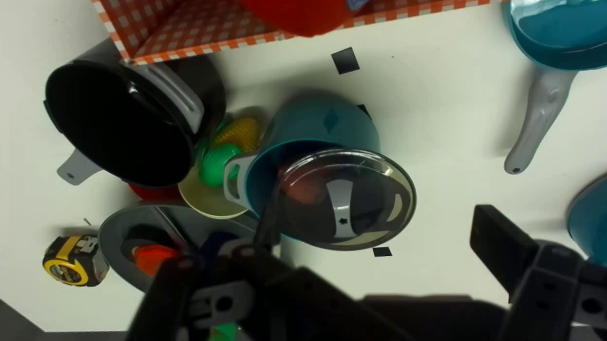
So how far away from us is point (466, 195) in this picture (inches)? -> Around 14.6 inches
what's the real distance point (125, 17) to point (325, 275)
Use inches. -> Around 15.6 inches
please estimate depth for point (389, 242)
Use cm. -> Around 43.4 centimetres
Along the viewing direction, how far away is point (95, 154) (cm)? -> Around 29.5 centimetres
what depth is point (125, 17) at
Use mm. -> Around 204 millimetres
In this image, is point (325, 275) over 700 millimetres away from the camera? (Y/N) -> N
